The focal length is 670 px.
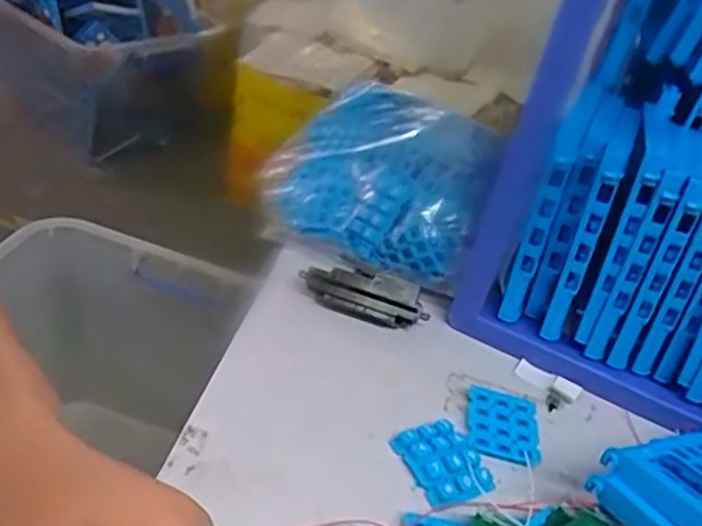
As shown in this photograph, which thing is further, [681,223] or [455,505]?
[681,223]

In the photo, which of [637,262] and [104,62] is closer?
[637,262]

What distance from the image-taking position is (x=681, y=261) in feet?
1.576

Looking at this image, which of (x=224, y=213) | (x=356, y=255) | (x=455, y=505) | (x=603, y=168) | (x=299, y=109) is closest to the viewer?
(x=455, y=505)

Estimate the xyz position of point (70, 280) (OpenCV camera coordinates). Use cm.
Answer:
(-45.5, 2.8, 108.1)

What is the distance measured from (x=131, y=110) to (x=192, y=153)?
7.36 inches

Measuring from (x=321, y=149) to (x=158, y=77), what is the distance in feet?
3.784

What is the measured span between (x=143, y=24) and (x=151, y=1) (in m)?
0.115

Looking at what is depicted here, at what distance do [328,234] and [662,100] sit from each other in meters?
0.307

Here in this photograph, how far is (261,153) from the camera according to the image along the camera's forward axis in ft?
5.528

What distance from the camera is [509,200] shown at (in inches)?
20.81

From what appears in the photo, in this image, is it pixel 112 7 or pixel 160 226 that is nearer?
pixel 112 7

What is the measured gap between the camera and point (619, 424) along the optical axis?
1.722 feet

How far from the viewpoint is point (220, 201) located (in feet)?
5.812

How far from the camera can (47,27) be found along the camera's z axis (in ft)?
5.413

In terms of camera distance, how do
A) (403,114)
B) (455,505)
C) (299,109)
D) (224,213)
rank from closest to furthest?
(455,505), (403,114), (299,109), (224,213)

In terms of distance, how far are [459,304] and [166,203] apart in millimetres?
1424

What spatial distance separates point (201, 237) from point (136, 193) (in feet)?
0.816

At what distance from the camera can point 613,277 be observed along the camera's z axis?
0.502 meters

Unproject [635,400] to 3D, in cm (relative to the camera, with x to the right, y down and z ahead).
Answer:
(22.2, 10.7, 52.3)

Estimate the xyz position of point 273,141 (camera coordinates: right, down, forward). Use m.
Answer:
(-0.190, -0.300, 1.648)

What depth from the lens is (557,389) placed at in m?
0.530

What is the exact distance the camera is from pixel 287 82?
5.506ft
